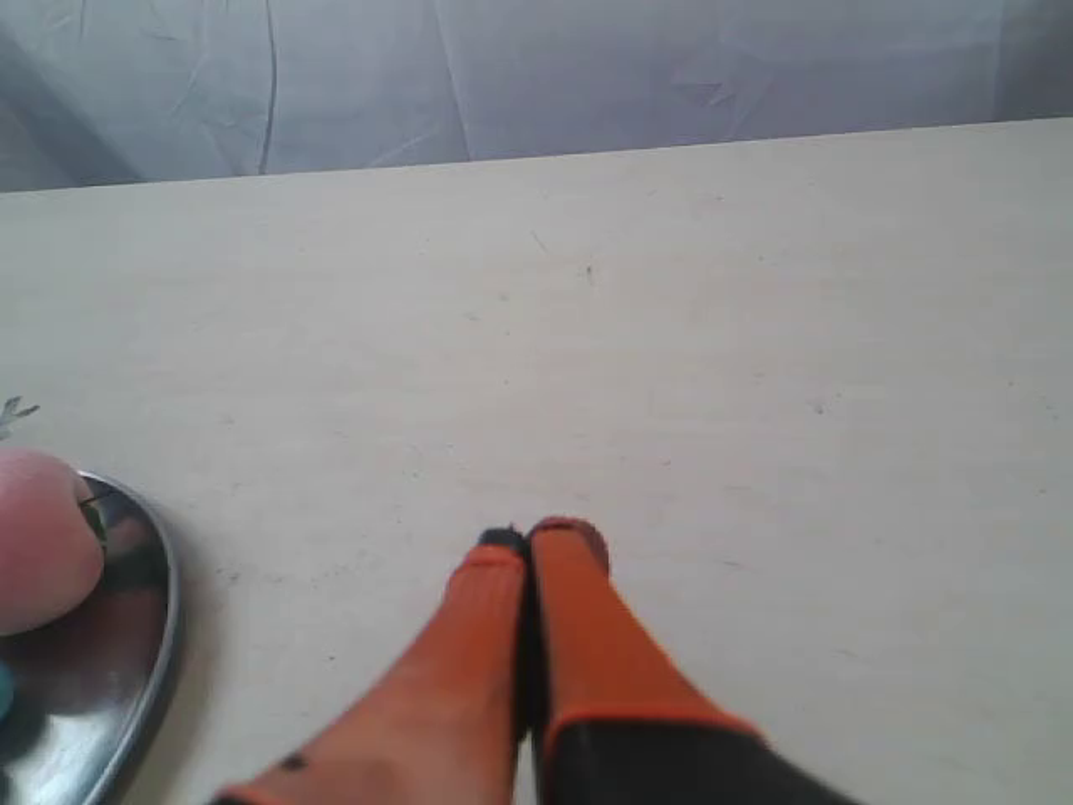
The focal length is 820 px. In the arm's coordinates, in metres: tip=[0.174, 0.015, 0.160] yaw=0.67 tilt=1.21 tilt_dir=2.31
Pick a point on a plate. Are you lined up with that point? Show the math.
Plate: pixel (136, 623)
Where the gripper would land if lowered vertically: below the picture
Error right in the picture ≈ -0.202 m
Error up in the picture ≈ 0.132 m
Picture right, in the arm's axes = (cos(yaw), sin(yaw)) = (cos(0.67), sin(0.67)) = (0.784, 0.621)
Picture up, in the arm's axes = (-sin(yaw), cos(yaw)) = (-0.621, 0.784)
Move = error right × picture right + error up × picture up = -0.202 × (0.784, 0.621) + 0.132 × (-0.621, 0.784) = (-0.240, -0.022) m
Target = tip + move = (0.174, 0.015) + (-0.240, -0.022) = (-0.066, -0.007) m
Length of the move = √((-0.240)² + (-0.022)²) = 0.241 m
Lined up (within 0.02 m)? 0.241 ≥ 0.02, so no
